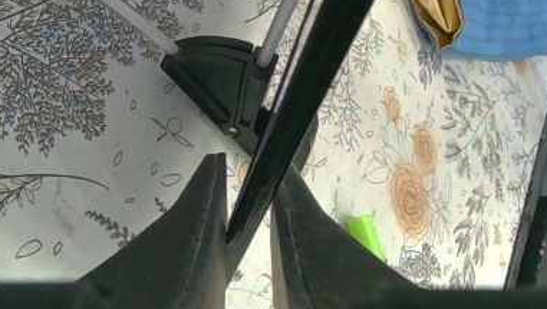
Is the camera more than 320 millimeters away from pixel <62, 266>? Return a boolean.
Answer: false
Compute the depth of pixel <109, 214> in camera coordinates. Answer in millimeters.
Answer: approximately 207 millimeters
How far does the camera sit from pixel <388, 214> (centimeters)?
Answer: approximately 33.2 centimeters
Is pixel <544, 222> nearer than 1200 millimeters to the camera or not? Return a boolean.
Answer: true
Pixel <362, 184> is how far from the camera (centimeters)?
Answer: approximately 31.9 centimeters
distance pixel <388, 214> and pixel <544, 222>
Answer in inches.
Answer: approximately 8.2 inches
